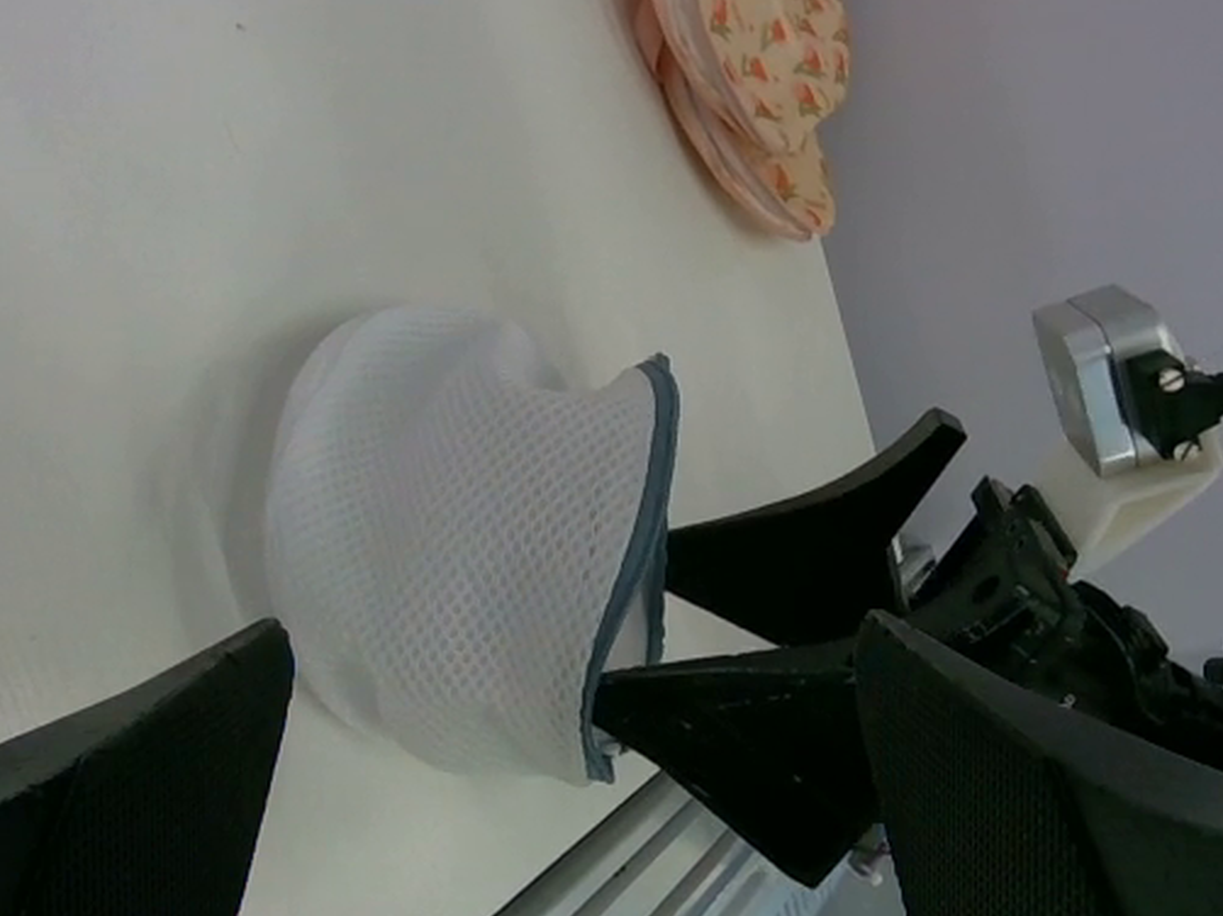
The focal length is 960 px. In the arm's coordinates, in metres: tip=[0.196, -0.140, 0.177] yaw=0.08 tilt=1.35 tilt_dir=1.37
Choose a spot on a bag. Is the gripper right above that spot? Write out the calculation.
Bag: at (437, 566)
Where the gripper would land: (64, 722)
Offset right in the picture ≈ 0.064 m
Offset up in the picture ≈ 0.043 m
Picture right, in the arm's axes = (cos(yaw), sin(yaw)) = (cos(0.08), sin(0.08)) = (0.997, 0.080)
Picture up, in the arm's axes = (-sin(yaw), cos(yaw)) = (-0.080, 0.997)
Move = offset right × picture right + offset up × picture up = 0.064 × (0.997, 0.080) + 0.043 × (-0.080, 0.997) = (0.060, 0.048) m
Goal = tip + move = (0.196, -0.140) + (0.060, 0.048) = (0.256, -0.092) m
Distance to move = √(0.060² + 0.048²) = 0.077 m
Lined up (within 0.02 m)? 0.077 ≥ 0.02, so no
